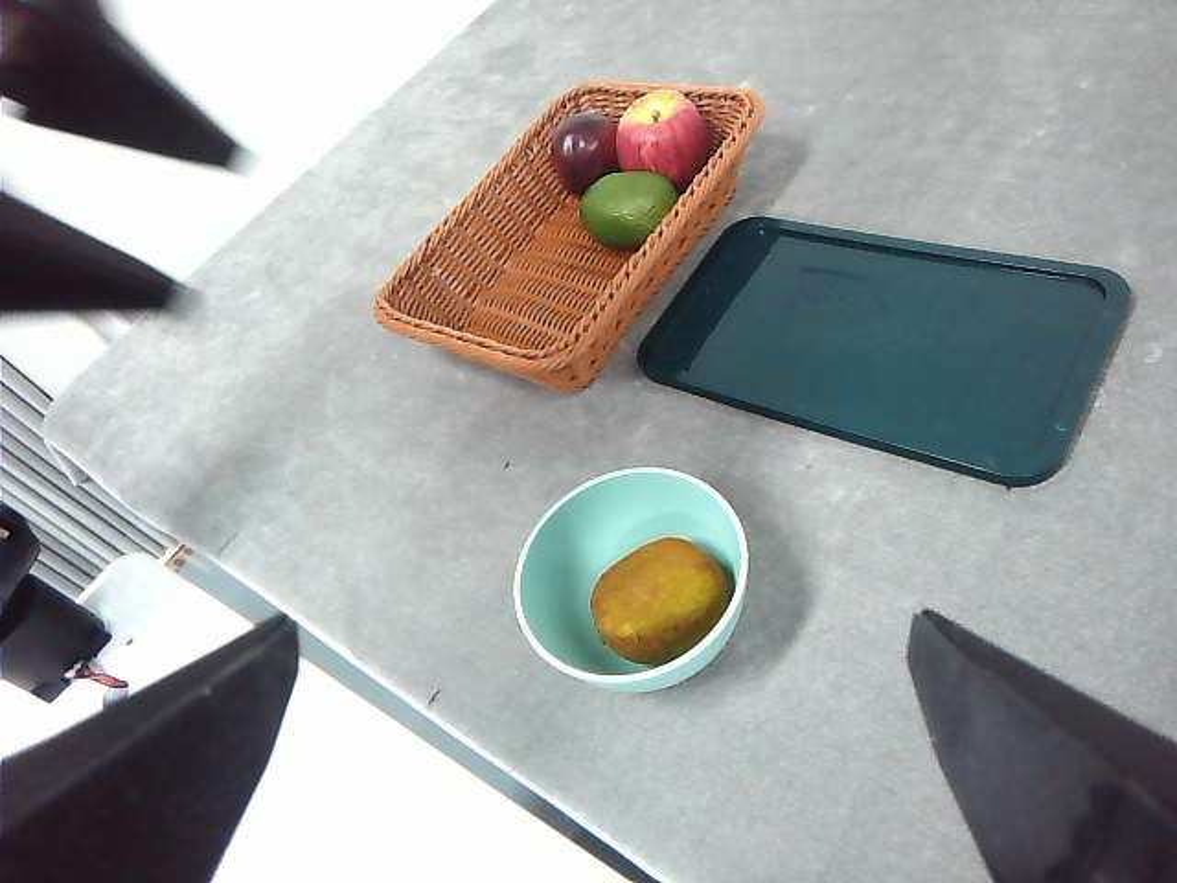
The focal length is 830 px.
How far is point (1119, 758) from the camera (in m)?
0.081
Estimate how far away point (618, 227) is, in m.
0.594
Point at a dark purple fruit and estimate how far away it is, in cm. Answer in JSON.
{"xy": [583, 146], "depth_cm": 63.5}
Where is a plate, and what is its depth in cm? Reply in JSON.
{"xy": [883, 339], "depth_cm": 51.5}
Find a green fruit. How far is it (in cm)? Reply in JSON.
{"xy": [626, 206], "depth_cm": 58.7}
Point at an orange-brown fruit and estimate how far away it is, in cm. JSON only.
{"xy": [661, 600], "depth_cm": 40.5}
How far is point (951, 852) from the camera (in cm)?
34.6
